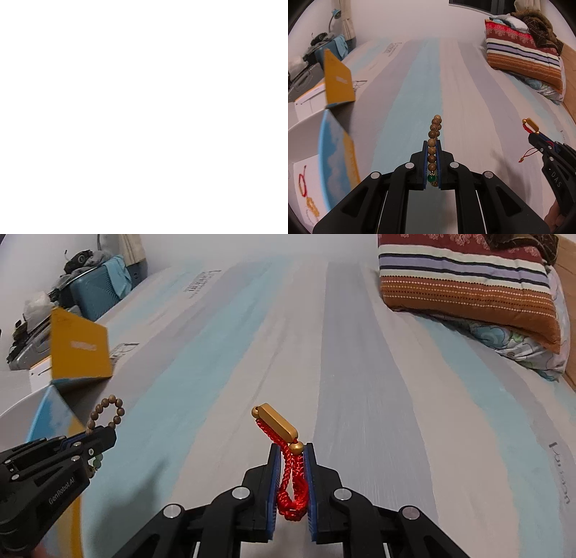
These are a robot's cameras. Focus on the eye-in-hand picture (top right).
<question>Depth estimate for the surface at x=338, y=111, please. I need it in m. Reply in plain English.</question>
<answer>From the lens, the surface at x=338, y=111 is about 0.280 meters away.</answer>
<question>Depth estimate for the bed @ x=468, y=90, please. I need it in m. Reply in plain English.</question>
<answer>From the lens, the bed @ x=468, y=90 is about 0.388 meters away.</answer>
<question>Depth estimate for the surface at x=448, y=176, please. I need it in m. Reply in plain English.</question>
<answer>From the lens, the surface at x=448, y=176 is about 0.067 meters away.</answer>
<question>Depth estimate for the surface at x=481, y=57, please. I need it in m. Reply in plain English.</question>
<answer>From the lens, the surface at x=481, y=57 is about 0.682 meters away.</answer>
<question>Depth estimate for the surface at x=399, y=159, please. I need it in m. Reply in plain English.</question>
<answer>From the lens, the surface at x=399, y=159 is about 0.207 meters away.</answer>
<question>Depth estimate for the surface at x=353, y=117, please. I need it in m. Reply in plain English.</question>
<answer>From the lens, the surface at x=353, y=117 is about 0.271 meters away.</answer>
